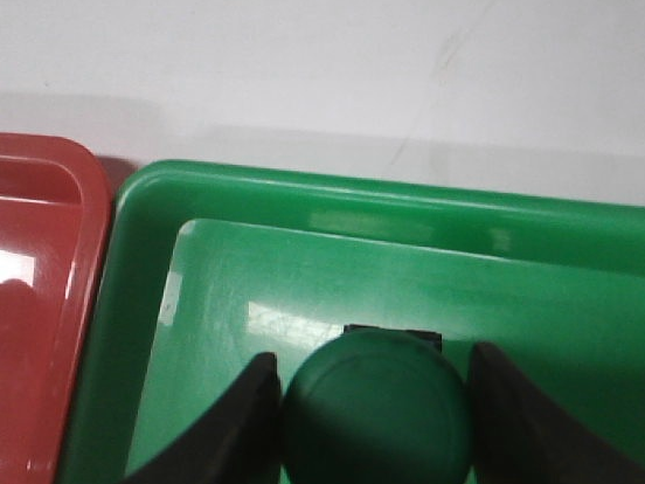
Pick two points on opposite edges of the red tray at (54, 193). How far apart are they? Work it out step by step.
True size ≈ 14.3 cm
Edge pixels: (54, 138), (54, 472)
Size in pixels = 472 - 138 = 334 px
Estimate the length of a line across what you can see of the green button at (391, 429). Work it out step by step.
True size ≈ 3.4 cm
Edge pixels: (283, 429), (470, 429)
Size in pixels = 470 - 283 = 187 px
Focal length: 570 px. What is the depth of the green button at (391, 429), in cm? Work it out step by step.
Depth = focal length · true size / size in pixels = 570 · 3.4 / 187 = 10.4 cm
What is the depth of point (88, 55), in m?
0.31
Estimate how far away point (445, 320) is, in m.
0.24
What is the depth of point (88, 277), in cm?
23.6
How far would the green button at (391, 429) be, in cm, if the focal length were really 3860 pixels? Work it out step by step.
Depth = focal length · true size / size in pixels = 3860 · 3.4 / 187 = 70.2 cm
